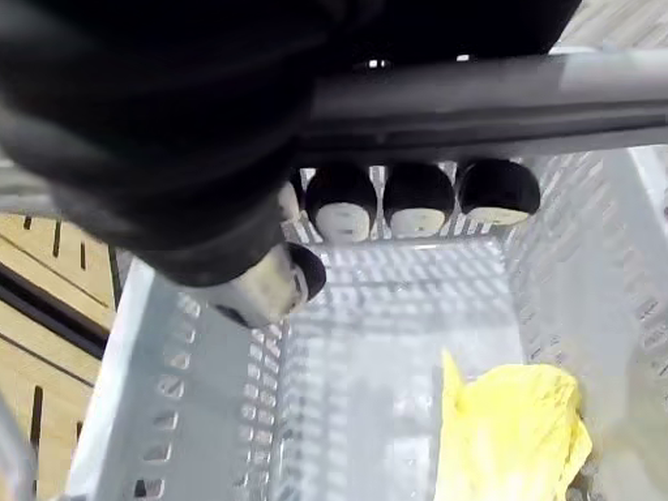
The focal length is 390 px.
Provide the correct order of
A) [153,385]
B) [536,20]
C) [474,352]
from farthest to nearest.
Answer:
[474,352]
[153,385]
[536,20]

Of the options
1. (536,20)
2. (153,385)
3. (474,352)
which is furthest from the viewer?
(474,352)

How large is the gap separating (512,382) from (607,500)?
0.080 meters

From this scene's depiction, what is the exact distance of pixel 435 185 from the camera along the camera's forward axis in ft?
0.291

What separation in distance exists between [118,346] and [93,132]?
0.499 ft

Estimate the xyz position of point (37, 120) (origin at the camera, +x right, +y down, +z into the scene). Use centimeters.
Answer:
(-3.5, -1.5, 4.7)

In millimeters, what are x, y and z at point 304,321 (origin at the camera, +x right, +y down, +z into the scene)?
(-27, 66, 367)

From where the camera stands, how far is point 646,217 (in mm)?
171

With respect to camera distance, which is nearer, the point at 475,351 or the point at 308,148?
the point at 308,148

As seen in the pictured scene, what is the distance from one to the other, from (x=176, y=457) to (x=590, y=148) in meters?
0.211

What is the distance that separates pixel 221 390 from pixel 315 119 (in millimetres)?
209

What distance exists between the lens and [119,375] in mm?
167

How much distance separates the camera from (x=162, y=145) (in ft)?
0.163

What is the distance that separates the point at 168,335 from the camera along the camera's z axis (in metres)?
0.197

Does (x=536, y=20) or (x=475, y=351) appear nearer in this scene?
(x=536, y=20)

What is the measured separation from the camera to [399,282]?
381 millimetres

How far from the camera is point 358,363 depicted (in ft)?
1.137

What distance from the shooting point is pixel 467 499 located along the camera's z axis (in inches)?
10.14

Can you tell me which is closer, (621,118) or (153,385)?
(621,118)

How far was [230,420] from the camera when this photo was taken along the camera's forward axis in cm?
24.9

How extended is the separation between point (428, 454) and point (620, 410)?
0.147m

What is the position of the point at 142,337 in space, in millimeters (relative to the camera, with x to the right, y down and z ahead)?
(-86, 39, 180)

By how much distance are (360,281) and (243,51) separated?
1.134ft
